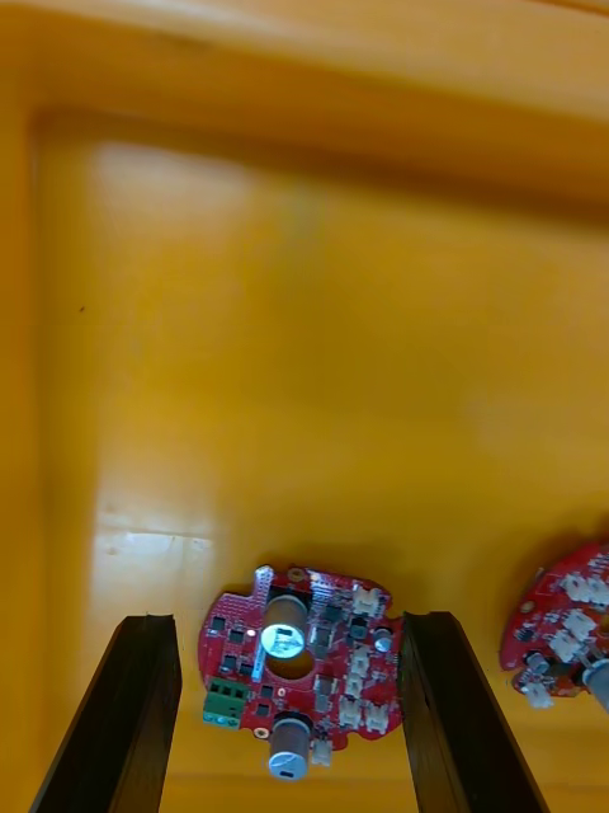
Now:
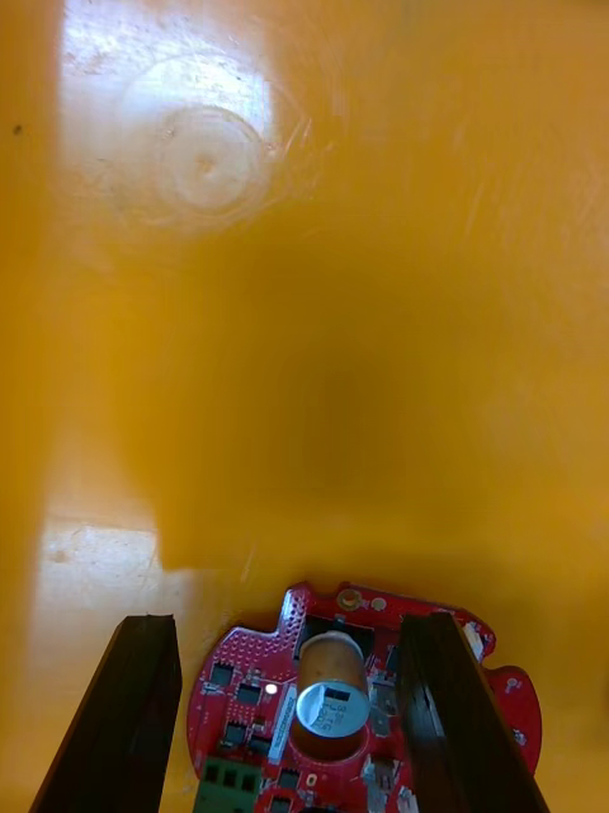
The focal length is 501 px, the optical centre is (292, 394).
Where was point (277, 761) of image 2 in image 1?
[258, 680]
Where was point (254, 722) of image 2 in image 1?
[241, 654]
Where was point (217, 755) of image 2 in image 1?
[219, 676]
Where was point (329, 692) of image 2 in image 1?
[279, 630]
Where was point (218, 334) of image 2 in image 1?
[205, 416]
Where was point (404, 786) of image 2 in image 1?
[342, 696]
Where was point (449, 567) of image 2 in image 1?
[364, 552]
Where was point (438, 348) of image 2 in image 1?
[343, 418]
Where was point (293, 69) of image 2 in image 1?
[240, 267]
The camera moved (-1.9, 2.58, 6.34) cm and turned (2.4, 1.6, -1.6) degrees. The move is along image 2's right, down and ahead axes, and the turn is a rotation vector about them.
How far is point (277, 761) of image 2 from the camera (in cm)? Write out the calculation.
Same point in image 1: (258, 680)
Lens distortion: small
Corrected for the turn = (258, 680) rotated by (-2.4, -1.6, 1.6) degrees = (234, 708)
Disparity in y = 708 - 761 = -53 px
Pixels from centre = 708 - 394 = 314 px
Depth = (focal length × move down - pixels from centre × move ahead) / disparity = (501 × 2.58 - 314 × 6.34) / (-53) = (1292.58 - 1990.76) / (-53) = -698.18 / (-53) = 13.2 cm
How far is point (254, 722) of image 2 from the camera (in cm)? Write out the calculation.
Same point in image 1: (241, 654)
Lens distortion: small
Corrected for the turn = (241, 654) rotated by (-2.4, -1.6, 1.6) degrees = (218, 680)
Disparity in y = 680 - 722 = -42 px
Pixels from centre = 680 - 394 = 286 px
Depth = (focal length × move down - pixels from centre × move ahead) / disparity = (501 × 2.58 - 286 × 6.34) / (-42) = (1292.58 - 1813.24) / (-42) = -520.66 / (-42) = 12.4 cm
